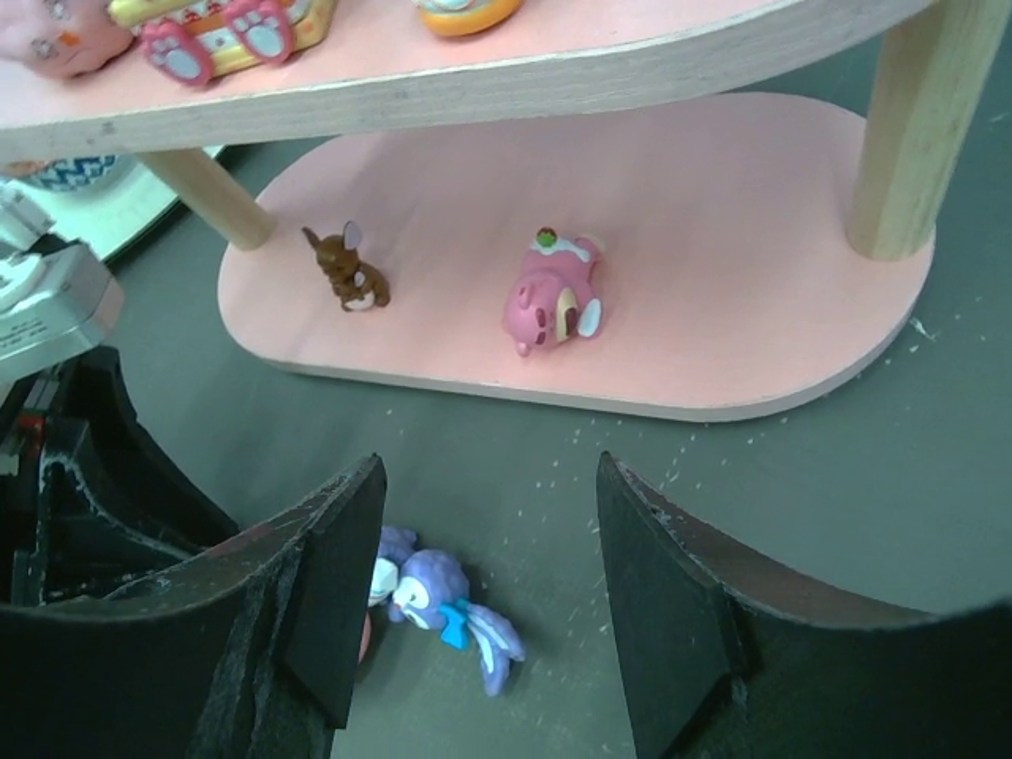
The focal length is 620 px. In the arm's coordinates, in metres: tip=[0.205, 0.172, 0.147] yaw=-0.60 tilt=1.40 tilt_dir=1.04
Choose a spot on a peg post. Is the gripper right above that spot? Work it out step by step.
Peg post: pixel (910, 127)
Where the gripper would land: (606, 584)
Offset right in the picture ≈ 0.128 m
Offset up in the picture ≈ 0.111 m
Picture right, in the arm's axes = (cos(yaw), sin(yaw)) = (cos(-0.60), sin(-0.60)) = (0.825, -0.565)
Picture up, in the arm's axes = (-sin(yaw), cos(yaw)) = (0.565, 0.825)
Move = offset right * picture right + offset up * picture up = 0.128 * (0.825, -0.565) + 0.111 * (0.565, 0.825) = (0.168, 0.019) m
Goal = tip + move = (0.205, 0.172) + (0.168, 0.019) = (0.373, 0.191) m
Length of the move = sqrt(0.168^2 + 0.019^2) = 0.169 m
Lined up (within 0.02 m)? 0.169 >= 0.02, so no
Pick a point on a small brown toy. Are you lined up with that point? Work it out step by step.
Small brown toy: pixel (351, 269)
Where the gripper would land: (606, 584)
Offset right in the picture ≈ -0.107 m
Offset up in the picture ≈ 0.151 m
Picture right, in the arm's axes = (cos(yaw), sin(yaw)) = (cos(-0.60), sin(-0.60)) = (0.825, -0.565)
Picture up, in the arm's axes = (-sin(yaw), cos(yaw)) = (0.565, 0.825)
Move = offset right * picture right + offset up * picture up = -0.107 * (0.825, -0.565) + 0.151 * (0.565, 0.825) = (-0.003, 0.185) m
Goal = tip + move = (0.205, 0.172) + (-0.003, 0.185) = (0.202, 0.357) m
Length of the move = sqrt((-0.003)^2 + 0.185^2) = 0.185 m
Lined up (within 0.02 m)? 0.185 >= 0.02, so no
